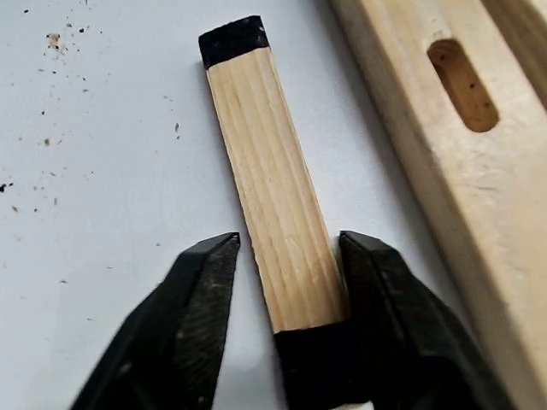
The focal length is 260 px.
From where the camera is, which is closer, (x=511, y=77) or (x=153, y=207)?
(x=511, y=77)

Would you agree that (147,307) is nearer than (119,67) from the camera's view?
Yes

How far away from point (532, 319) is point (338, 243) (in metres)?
0.057

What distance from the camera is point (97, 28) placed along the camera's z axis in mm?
127

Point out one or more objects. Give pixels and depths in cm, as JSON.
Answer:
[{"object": "crossbar", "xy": [273, 179], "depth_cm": 9.5}]

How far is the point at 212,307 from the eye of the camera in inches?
2.87

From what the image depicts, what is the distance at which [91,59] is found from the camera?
0.124 metres

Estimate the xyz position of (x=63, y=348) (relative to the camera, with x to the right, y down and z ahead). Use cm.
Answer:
(-8.5, 5.0, 10.1)

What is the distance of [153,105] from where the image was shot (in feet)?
0.383

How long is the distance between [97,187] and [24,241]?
3.9 centimetres

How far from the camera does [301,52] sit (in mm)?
113

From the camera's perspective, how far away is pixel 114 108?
11.8 cm

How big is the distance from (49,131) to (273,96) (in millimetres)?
107

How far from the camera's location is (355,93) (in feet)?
0.354

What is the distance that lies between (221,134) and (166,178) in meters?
0.030

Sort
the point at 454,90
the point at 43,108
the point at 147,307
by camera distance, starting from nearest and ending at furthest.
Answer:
the point at 147,307
the point at 454,90
the point at 43,108

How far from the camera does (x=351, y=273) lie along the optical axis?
85 millimetres

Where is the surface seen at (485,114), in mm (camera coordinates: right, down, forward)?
(64, -34, 81)
